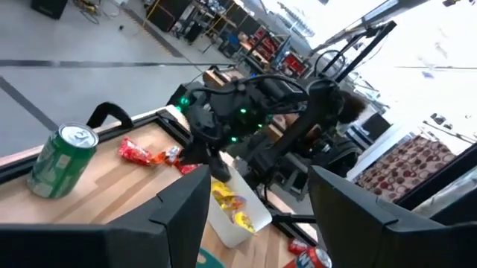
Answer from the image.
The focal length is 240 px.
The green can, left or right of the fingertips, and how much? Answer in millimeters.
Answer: left by 259
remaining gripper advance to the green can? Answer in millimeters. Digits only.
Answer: 221
